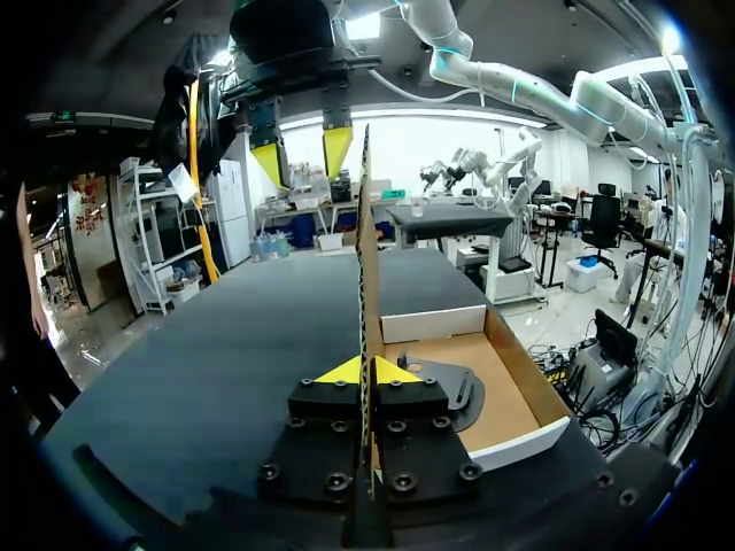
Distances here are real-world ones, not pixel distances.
Let me check the distance from the spot at pixel (346,141) to the spot at pixel (510,321). -> 1.79 meters
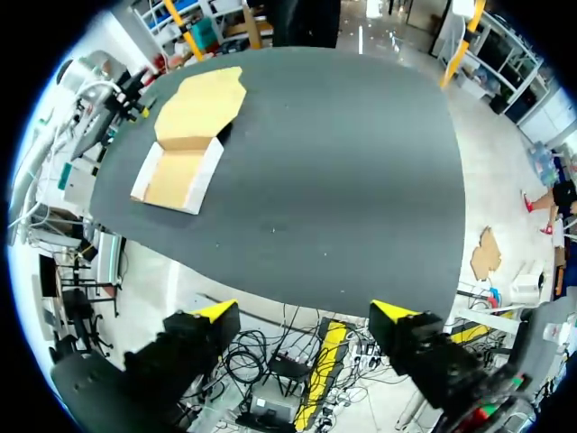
Let me check the distance from the spot at pixel (242,363) to the spot at pixel (368,239). -> 1.00 meters
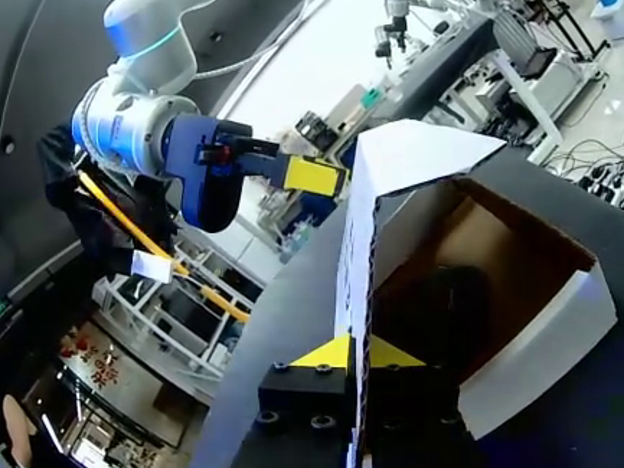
Let me check the distance from the spot at pixel (206,272) to the spot at pixel (476,238). -> 3.92 meters
